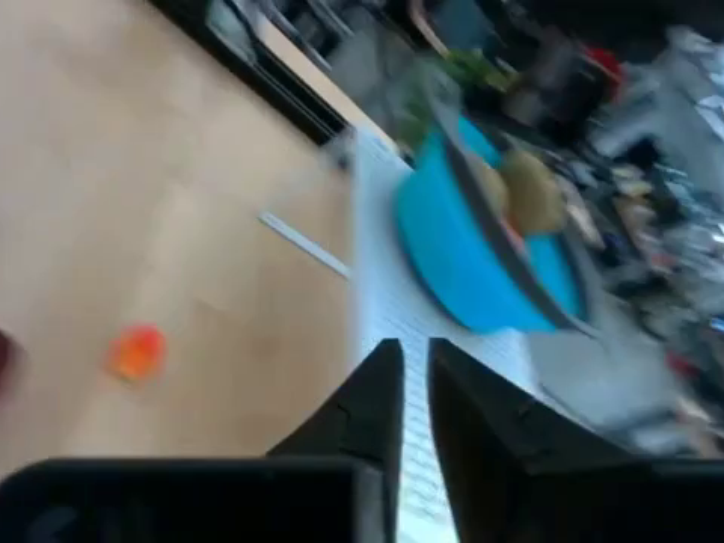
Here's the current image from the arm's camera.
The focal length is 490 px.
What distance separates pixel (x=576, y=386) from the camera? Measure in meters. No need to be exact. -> about 3.80 m
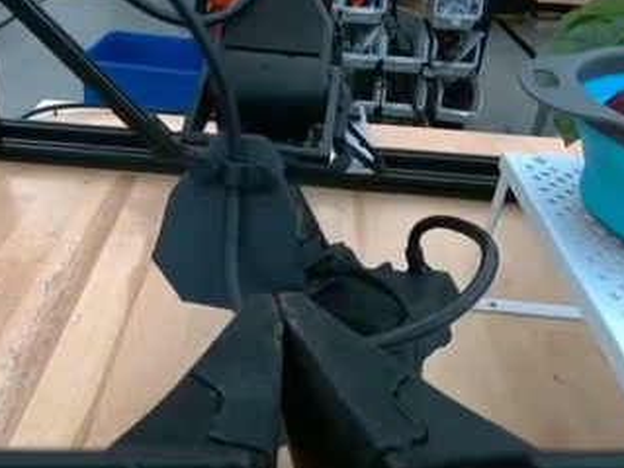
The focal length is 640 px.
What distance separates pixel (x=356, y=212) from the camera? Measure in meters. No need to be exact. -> about 0.67 m
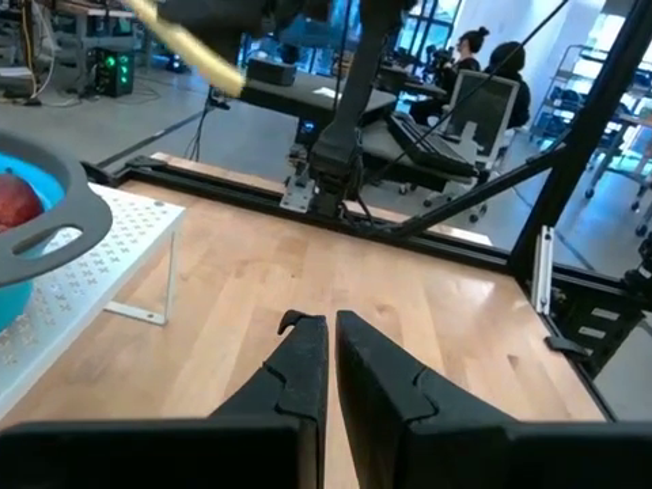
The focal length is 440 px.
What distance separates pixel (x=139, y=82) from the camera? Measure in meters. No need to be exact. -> about 5.31 m
